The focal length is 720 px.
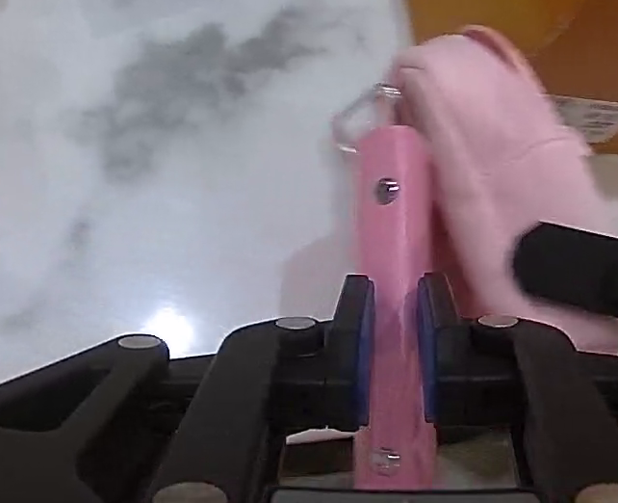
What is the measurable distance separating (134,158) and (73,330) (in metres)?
0.062

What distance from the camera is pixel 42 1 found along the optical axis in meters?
0.245

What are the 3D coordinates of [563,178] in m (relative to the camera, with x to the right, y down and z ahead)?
(0.066, -0.018, 0.178)

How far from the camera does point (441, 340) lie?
118 millimetres

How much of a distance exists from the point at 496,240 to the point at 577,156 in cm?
3.2

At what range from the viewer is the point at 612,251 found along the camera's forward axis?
0.154 m

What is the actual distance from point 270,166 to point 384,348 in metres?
0.118

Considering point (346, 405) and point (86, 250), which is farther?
point (86, 250)

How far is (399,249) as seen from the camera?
16.0cm

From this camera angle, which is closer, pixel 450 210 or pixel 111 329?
pixel 450 210

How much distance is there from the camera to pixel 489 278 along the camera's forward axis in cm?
18.1

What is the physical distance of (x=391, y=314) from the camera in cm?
15.1

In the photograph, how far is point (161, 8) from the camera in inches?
10.17

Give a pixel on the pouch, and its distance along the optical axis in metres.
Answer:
(498,140), 0.185 metres

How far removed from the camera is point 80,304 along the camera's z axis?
21.7 cm

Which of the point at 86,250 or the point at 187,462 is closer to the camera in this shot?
the point at 187,462

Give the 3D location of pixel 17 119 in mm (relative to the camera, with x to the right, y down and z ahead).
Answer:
(-100, -41, 228)

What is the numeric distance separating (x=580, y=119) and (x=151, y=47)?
0.165 m

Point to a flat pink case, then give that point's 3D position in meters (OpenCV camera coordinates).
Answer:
(391, 207), at (0.019, -0.010, 0.166)
